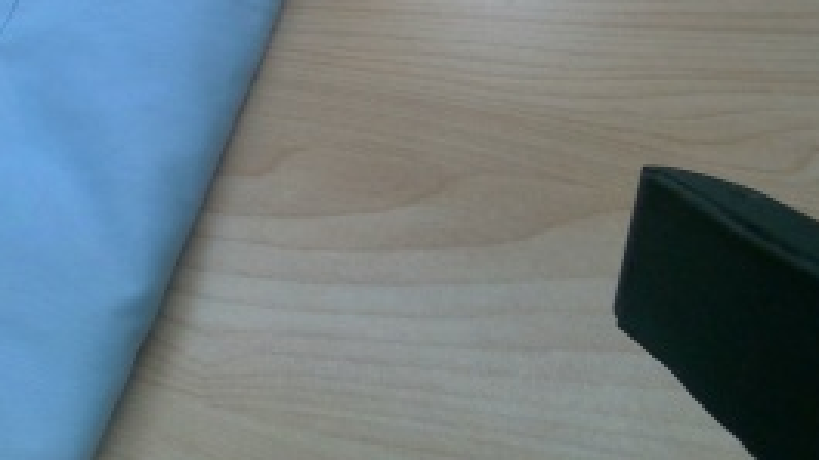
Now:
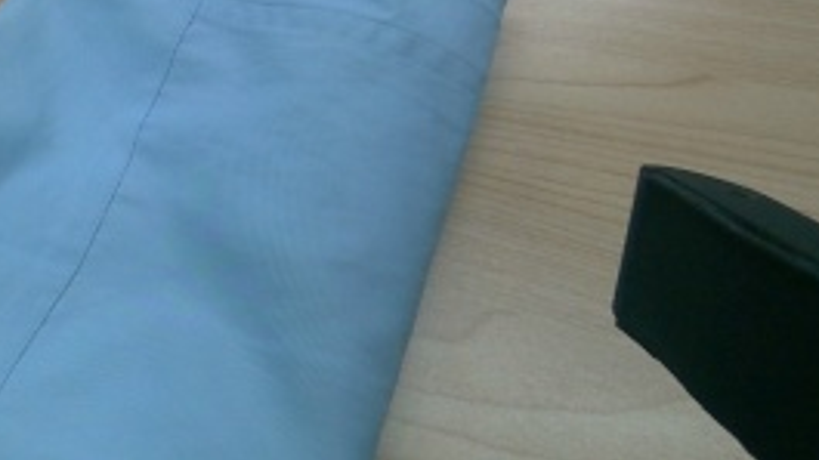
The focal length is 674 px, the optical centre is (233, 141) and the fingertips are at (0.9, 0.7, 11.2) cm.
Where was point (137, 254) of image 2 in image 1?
out of view
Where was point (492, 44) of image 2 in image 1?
out of view
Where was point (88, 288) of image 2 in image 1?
out of view
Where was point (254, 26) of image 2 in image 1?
out of view
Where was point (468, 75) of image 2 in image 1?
out of view
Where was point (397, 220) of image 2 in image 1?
[197, 76]
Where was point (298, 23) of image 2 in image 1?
out of view
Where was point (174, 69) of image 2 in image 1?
out of view
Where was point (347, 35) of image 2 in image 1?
out of view
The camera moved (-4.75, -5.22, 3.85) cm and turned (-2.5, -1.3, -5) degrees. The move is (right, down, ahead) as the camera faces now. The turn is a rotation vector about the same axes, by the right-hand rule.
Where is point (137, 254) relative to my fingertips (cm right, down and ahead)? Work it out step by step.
In image 1: out of view, so can't triangulate
Depth by eye ≈ 18.6 cm
Right of the camera = (x - centre x) · depth / focal length = (137 - 233) · 18.6 / 674 = -2.6 cm
Down from the camera = (y - centre y) · depth / focal length = (254 - 141) · 18.6 / 674 = 3.1 cm
Offset = (right, down, depth) - fingertips = (-2.6, 3.1, 18.6) - (0.9, 0.7, 11.2) = (-3.5, 2.4, 7.4) cm
Is that point where the fingertips would close? no
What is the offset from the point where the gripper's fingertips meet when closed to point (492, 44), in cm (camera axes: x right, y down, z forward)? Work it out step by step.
In image 1: out of view, so can't triangulate
Depth by eye ≈ 21.1 cm
Right of the camera = (x - centre x) · depth / focal length = (492 - 233) · 21.1 / 674 = 8.1 cm
Down from the camera = (y - centre y) · depth / focal length = (44 - 141) · 21.1 / 674 = -3.0 cm
Offset = (right, down, depth) - fingertips = (8.1, -3.0, 21.1) - (0.9, 0.7, 11.2) = (7.2, -3.7, 9.9) cm
Is that point where the fingertips would close? no
